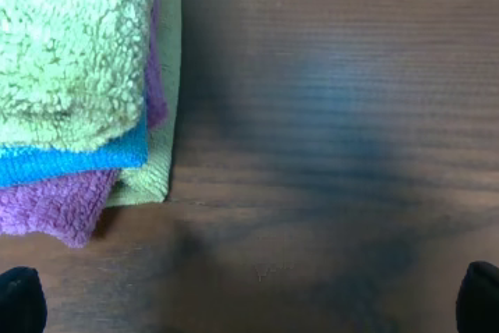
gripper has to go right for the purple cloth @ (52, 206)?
no
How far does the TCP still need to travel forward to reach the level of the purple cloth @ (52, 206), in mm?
57
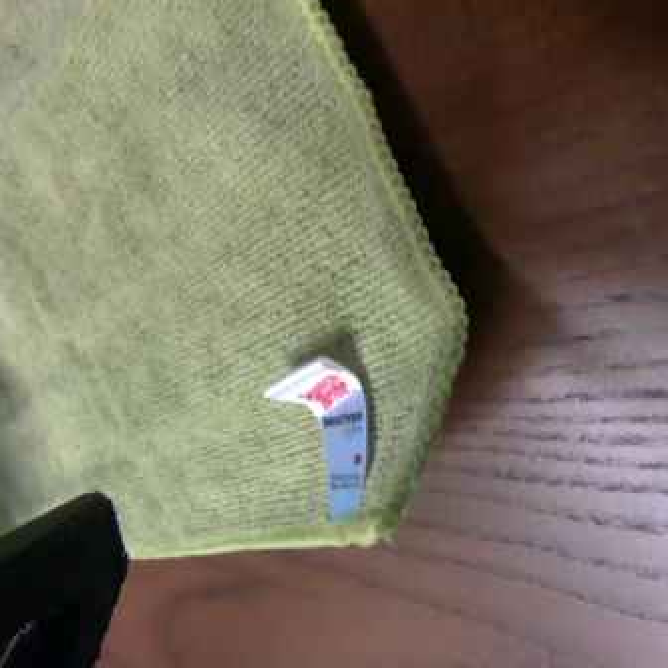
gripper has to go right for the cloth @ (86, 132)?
no
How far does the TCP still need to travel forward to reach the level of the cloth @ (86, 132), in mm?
107
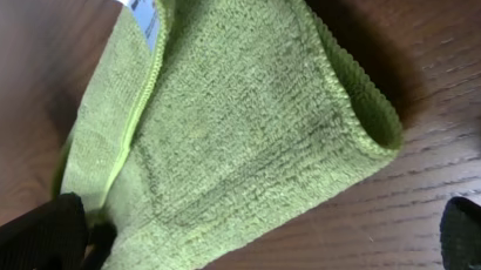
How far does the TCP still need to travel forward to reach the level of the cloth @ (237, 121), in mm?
61
